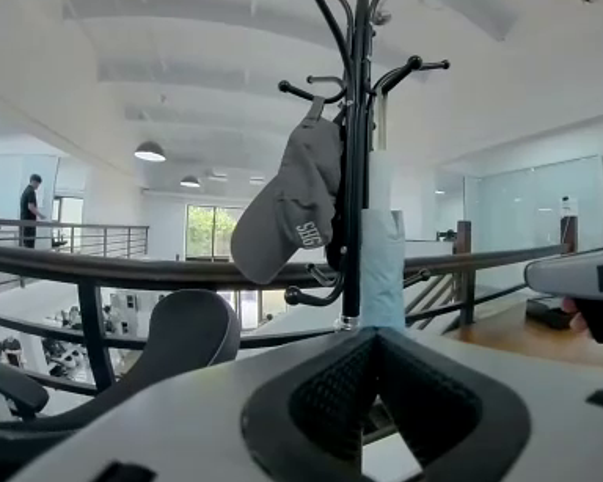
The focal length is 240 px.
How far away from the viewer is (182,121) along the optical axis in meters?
4.797

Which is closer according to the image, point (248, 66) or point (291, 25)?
point (291, 25)

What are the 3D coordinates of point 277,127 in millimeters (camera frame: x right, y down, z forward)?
(-641, -2507, 5106)

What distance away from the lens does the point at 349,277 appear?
36.2cm

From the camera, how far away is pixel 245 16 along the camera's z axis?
245.2 cm

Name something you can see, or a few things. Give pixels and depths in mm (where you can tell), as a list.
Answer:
- folded pale blue umbrella [379, 267]: 288 mm
- dark railing [109, 267]
- black coat stand [361, 118]: 348 mm
- grey office chair [171, 344]
- grey cap [289, 217]: 319 mm

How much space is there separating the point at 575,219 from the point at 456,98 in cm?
233.6

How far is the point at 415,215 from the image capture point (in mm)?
3747

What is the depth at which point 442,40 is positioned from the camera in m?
2.072

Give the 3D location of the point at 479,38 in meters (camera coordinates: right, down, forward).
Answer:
(2.095, -2.607, 1.772)

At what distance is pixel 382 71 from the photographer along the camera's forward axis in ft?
9.888

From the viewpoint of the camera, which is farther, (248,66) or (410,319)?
(248,66)

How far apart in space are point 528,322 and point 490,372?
115.7cm

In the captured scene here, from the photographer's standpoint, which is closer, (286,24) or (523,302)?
(523,302)

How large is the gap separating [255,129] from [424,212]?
162.79 inches

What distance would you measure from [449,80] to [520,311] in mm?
3432

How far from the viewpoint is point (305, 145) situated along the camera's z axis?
0.313 m

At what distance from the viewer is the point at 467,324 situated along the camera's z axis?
2.863 ft
